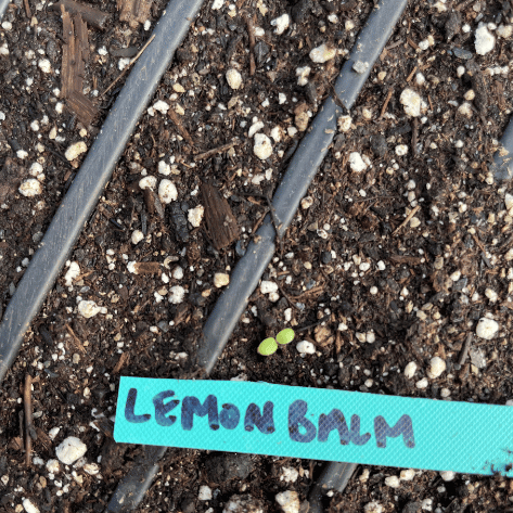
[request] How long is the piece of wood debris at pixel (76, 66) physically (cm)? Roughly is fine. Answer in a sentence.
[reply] Taking its longest dimension, the piece of wood debris at pixel (76, 66) measures about 3 cm.
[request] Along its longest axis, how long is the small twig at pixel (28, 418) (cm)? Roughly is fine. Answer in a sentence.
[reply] The longest visible dimension of the small twig at pixel (28, 418) is 2 cm.
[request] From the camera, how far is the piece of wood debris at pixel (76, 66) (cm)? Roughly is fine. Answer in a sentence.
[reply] Seen from the camera, the piece of wood debris at pixel (76, 66) lies at a depth of 14 cm.
